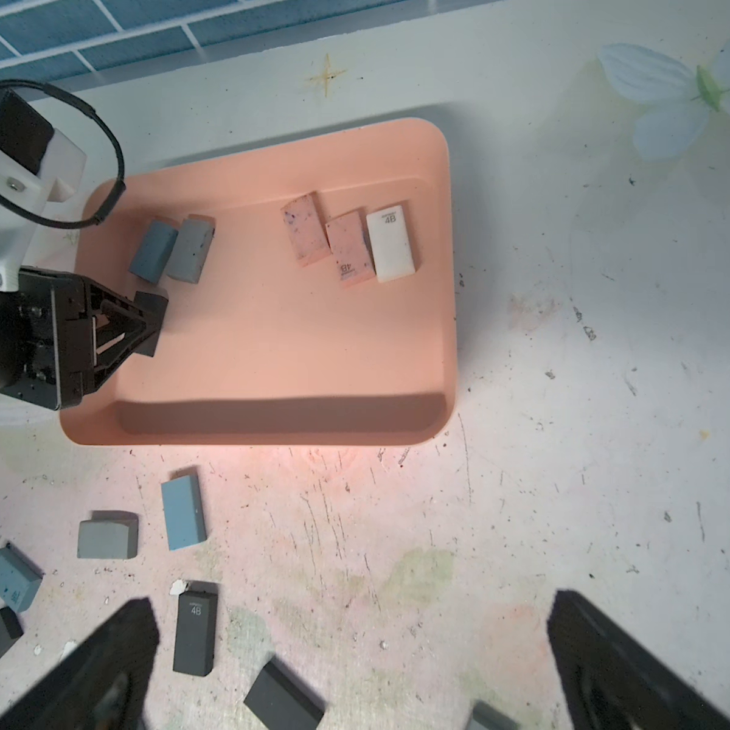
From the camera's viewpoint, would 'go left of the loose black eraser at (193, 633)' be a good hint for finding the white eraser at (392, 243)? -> no
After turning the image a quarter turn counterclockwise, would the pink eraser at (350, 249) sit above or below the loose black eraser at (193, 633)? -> above
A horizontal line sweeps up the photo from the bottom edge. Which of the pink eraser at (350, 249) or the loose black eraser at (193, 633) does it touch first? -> the loose black eraser
